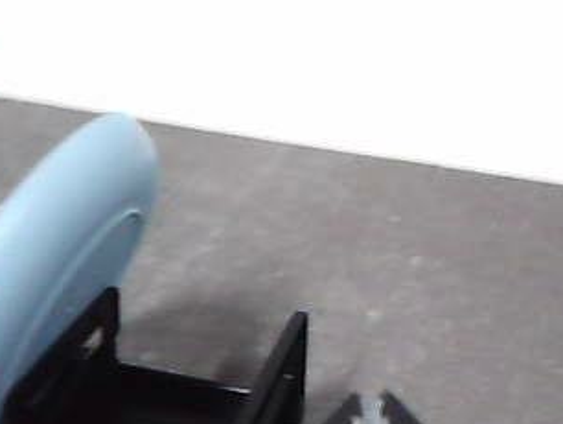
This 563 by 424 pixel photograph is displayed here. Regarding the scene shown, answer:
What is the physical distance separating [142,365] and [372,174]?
1.179ft

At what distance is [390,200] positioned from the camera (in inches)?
29.35

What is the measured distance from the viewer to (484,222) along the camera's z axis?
71.1 centimetres

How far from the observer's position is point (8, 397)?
1.284ft

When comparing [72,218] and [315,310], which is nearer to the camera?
[72,218]

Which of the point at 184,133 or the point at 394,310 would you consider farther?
the point at 184,133

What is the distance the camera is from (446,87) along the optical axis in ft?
2.609

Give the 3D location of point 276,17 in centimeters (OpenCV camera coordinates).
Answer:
(-0.3, -18.7, 81.5)

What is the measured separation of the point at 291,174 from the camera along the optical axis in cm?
78.6

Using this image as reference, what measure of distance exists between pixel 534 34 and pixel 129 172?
49.1cm

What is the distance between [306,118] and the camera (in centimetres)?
84.7

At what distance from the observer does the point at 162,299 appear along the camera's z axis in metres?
0.601

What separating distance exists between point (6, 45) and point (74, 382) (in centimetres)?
53.6

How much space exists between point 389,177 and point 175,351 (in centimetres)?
31.7

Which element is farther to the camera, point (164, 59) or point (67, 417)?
point (164, 59)

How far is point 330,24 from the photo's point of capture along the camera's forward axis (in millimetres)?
804

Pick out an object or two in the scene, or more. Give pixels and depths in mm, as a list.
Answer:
- blue plate (19, 299): 347 mm

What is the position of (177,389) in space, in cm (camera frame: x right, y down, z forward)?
(-6.1, 10.5, 49.3)
